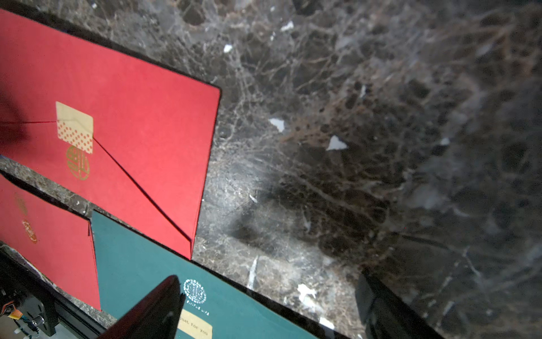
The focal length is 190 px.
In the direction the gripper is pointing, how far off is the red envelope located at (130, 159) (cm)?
Around 5.7 cm forward.
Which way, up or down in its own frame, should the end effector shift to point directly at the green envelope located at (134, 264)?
Go down.
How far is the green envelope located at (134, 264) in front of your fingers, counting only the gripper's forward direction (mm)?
Close to 50 mm.
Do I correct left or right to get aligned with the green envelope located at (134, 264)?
Looks like left.
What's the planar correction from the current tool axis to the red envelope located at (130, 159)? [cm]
Move the gripper 9.5 cm left and 3.8 cm up.
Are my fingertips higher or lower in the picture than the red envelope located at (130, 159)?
In the picture, the fingertips appear lower than the red envelope located at (130, 159).
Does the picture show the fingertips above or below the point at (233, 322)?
The fingertips appear above the point at (233, 322) in the picture.
